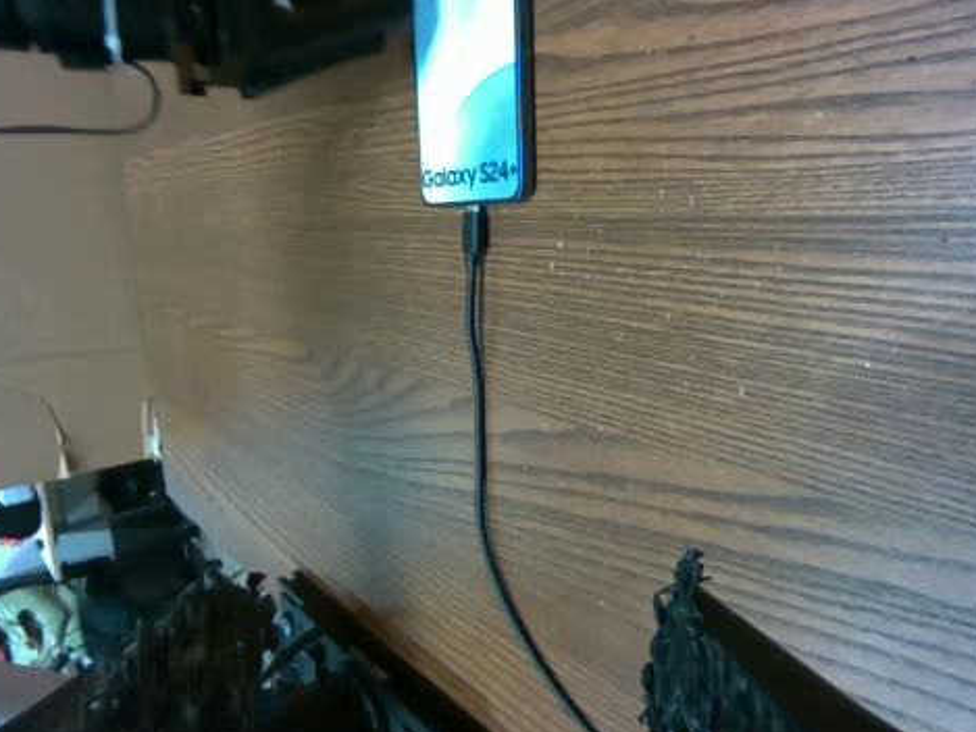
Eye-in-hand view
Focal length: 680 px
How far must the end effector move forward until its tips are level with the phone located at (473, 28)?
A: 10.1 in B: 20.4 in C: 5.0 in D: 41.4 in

A

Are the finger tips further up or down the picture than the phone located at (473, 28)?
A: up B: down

B

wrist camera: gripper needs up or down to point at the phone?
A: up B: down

A

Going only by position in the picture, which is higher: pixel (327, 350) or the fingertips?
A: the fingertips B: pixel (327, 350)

B

